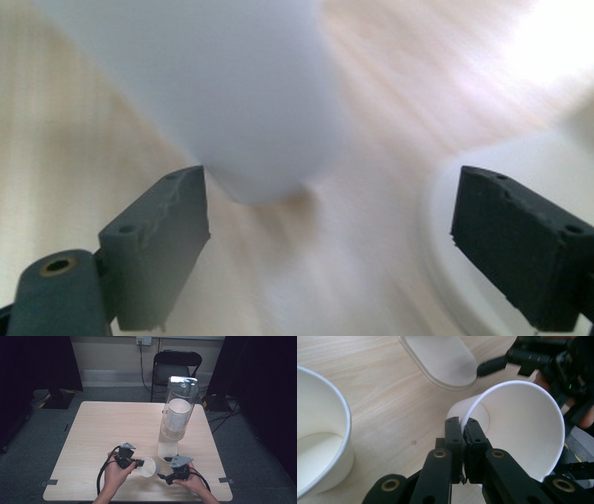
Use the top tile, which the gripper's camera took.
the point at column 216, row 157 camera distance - 11.5 cm
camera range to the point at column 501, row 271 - 7.7 cm
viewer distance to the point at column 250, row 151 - 12.5 cm
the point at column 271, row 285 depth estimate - 12.3 cm
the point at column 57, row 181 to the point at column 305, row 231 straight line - 11.1 cm
